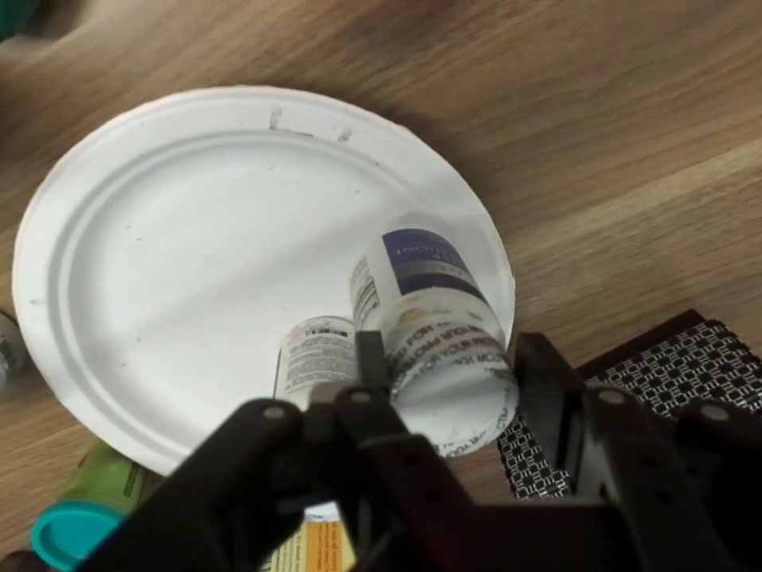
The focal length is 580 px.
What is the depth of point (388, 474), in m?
0.09
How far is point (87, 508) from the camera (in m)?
0.27
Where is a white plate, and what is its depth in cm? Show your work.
Position in the image: (204, 219)
Opposite edges: (26, 340), (455, 170)
Size in pixels = sqrt((455 - 26)^2 + (340 - 170)^2) = 461 px
Real size ≈ 20.3 cm
Distance = focal length * real size / size in pixels = 580 * 20.3 / 461 = 25.5 cm
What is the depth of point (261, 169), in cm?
24.0
